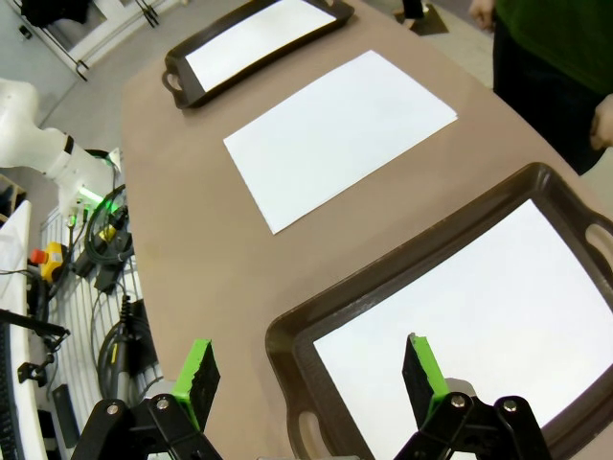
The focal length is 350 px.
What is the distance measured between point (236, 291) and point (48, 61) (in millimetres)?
4569

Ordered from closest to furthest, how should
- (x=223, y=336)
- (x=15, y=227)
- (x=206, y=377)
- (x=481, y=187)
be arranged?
(x=206, y=377)
(x=481, y=187)
(x=223, y=336)
(x=15, y=227)

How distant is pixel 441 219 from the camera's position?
37.8 centimetres

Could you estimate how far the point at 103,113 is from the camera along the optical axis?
8.604ft

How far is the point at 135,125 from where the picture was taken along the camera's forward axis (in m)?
0.668

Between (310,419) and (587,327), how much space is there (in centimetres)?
31.1

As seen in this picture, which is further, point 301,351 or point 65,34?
point 65,34

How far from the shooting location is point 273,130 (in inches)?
20.20

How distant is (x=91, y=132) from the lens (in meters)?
2.563

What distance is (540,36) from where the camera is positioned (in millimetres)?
412

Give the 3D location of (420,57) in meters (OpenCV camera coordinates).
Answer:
(0.182, -0.298, 0.489)

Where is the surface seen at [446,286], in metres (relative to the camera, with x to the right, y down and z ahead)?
(0.145, 0.049, 0.342)

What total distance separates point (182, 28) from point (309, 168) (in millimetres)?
3366

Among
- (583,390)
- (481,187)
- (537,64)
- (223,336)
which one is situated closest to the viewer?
(583,390)

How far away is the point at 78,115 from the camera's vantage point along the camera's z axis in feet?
9.450

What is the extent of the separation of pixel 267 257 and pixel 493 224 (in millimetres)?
274

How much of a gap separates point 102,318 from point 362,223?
0.612 meters

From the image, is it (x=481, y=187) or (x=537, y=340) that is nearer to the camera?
(x=537, y=340)

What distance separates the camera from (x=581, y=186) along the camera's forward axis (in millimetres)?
329

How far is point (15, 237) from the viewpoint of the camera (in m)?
0.836

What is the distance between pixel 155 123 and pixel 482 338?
0.683 meters

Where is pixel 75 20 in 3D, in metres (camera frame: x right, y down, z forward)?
(-2.748, -2.578, 2.773)

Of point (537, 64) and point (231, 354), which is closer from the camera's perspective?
point (231, 354)
